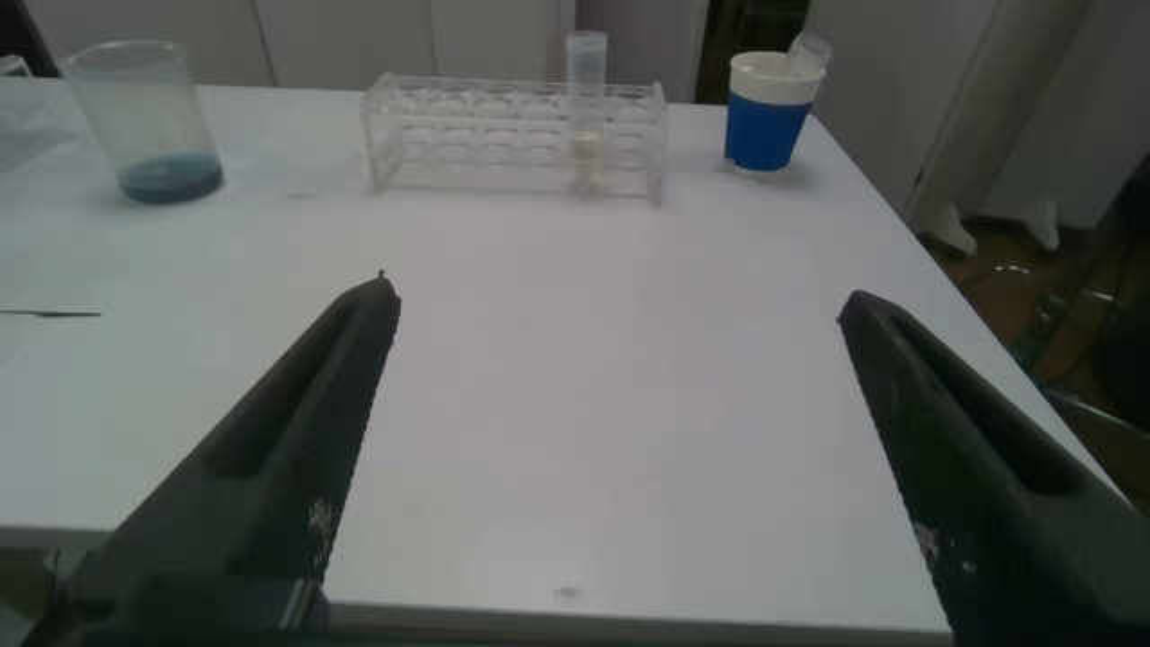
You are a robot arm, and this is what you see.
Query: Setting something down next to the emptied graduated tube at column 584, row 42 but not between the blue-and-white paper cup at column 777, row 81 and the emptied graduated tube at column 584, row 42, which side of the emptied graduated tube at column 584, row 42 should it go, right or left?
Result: left
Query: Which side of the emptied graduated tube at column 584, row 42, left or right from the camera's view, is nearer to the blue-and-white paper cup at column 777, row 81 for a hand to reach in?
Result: right
